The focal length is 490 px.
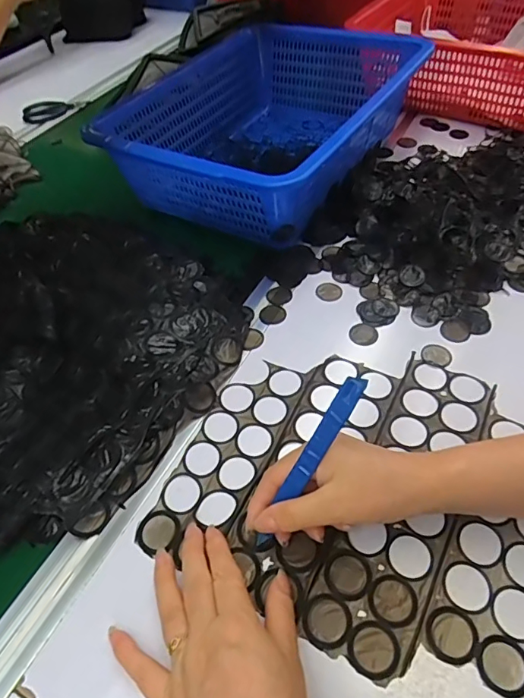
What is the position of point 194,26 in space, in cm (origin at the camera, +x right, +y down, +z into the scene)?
(-11.5, -55.3, 83.8)

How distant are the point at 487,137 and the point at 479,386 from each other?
17.85 inches

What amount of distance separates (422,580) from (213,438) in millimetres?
192

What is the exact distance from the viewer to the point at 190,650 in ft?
0.96

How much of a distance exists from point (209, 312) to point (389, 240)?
8.95 inches

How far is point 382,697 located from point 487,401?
9.62 inches

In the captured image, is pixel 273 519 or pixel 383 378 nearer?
pixel 273 519

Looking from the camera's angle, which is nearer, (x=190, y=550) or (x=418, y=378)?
(x=190, y=550)

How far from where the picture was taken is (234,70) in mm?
734

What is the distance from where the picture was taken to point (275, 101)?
779 millimetres

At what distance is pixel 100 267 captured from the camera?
0.53 metres

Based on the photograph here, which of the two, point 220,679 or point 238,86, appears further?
point 238,86

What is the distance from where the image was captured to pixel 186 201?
576mm

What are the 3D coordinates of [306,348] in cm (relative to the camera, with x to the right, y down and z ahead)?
(4.4, 0.0, 47.9)

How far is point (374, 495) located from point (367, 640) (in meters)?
0.10

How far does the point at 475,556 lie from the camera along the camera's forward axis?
349 mm

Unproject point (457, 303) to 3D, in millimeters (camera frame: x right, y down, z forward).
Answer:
(200, -46, 501)

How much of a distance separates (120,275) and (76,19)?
822mm

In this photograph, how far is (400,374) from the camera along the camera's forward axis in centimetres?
45.5

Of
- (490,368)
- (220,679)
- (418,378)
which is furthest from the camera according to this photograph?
(490,368)

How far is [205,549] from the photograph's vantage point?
35.0 cm

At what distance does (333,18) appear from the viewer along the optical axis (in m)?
0.90

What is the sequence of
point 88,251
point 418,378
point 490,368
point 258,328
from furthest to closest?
1. point 490,368
2. point 88,251
3. point 258,328
4. point 418,378
